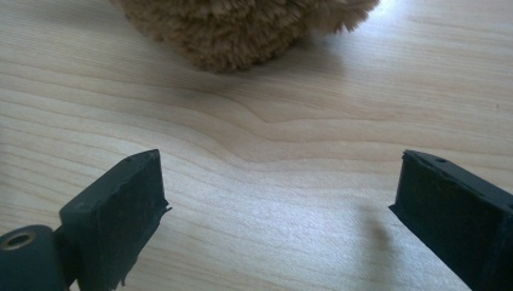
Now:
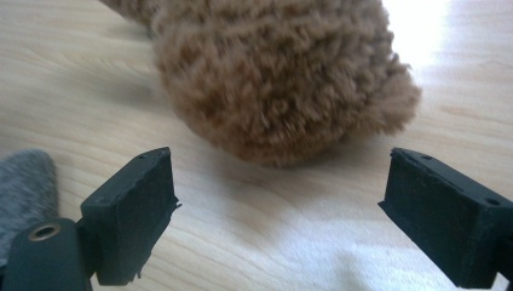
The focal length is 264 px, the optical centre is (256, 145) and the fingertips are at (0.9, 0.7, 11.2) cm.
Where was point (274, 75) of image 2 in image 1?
out of view
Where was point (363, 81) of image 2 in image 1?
out of view
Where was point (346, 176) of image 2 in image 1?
[307, 80]
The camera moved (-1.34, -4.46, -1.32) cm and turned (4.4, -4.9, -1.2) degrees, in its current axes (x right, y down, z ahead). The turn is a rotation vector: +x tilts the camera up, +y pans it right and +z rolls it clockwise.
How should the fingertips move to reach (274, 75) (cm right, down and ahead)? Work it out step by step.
Same point in image 1: out of view, so can't triangulate
Depth ≈ 10.9 cm
Right of the camera = (x − centre x) × depth ÷ focal length = (274 − 256) × 10.9 ÷ 264 = 0.7 cm
Down from the camera = (y − centre y) × depth ÷ focal length = (75 − 145) × 10.9 ÷ 264 = -2.9 cm
From the fingertips = (right, down, depth) − fingertips = (0.7, -2.9, 10.9) − (0.9, 0.7, 11.2) = (-0.2, -3.6, -0.3) cm
Between the fingers? no
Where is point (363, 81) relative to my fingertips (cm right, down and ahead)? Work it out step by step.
Same point in image 1: out of view, so can't triangulate
Depth ≈ 12.7 cm
Right of the camera = (x − centre x) × depth ÷ focal length = (363 − 256) × 12.7 ÷ 264 = 5.1 cm
Down from the camera = (y − centre y) × depth ÷ focal length = (81 − 145) × 12.7 ÷ 264 = -3.1 cm
From the fingertips = (right, down, depth) − fingertips = (5.1, -3.1, 12.7) − (0.9, 0.7, 11.2) = (4.2, -3.8, 1.5) cm
Between the fingers? no
